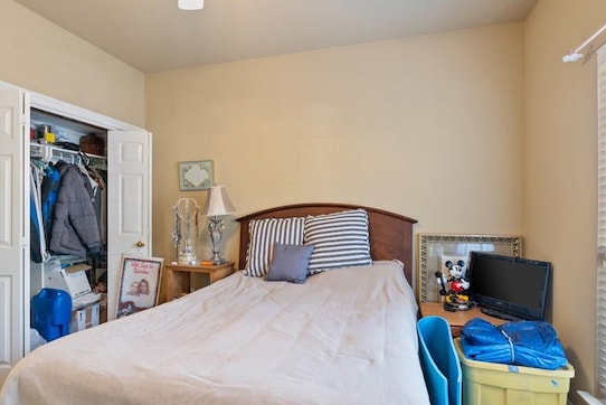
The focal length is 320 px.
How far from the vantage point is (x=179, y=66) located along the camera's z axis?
3.27m

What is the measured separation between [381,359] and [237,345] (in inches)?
21.2

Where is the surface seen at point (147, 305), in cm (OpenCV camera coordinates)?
(-142, 95, 289)

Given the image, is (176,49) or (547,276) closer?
(547,276)

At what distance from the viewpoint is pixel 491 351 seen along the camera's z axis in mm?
1625

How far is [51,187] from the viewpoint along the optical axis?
9.13ft

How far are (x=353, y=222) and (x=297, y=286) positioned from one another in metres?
0.71

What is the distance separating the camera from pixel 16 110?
212 centimetres

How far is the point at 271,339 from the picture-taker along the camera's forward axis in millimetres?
1268

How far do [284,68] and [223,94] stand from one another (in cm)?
66

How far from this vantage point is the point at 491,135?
8.26ft

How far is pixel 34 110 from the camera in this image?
2645 millimetres

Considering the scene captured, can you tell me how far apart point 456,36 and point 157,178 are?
3055 millimetres

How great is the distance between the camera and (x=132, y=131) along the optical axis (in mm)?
3062

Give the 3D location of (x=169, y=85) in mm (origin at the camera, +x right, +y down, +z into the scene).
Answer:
(-1387, -1209, 3362)

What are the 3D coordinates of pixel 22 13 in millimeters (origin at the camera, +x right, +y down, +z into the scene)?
(-2023, -1357, 2355)

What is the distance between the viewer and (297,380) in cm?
94

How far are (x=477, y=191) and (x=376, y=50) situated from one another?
57.0 inches

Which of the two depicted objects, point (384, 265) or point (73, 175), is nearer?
point (384, 265)

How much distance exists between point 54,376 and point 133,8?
2.39 m
